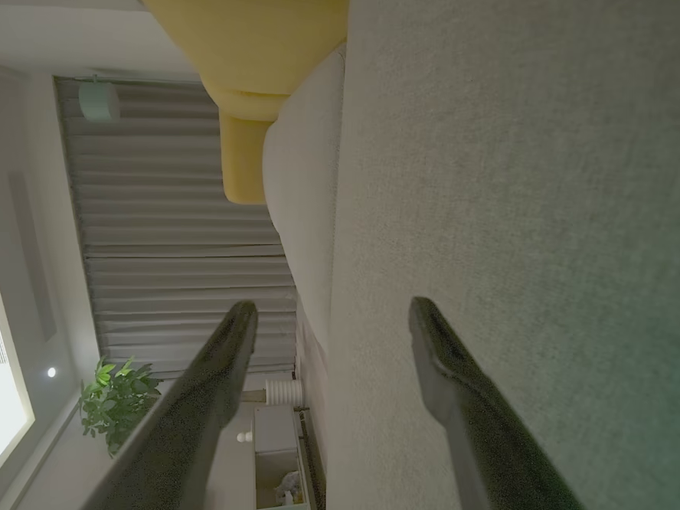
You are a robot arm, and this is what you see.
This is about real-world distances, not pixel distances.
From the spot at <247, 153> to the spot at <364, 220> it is 2.6 metres.
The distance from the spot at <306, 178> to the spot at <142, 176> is 3.2 metres.
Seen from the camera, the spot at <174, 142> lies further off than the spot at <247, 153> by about 0.7 metres.
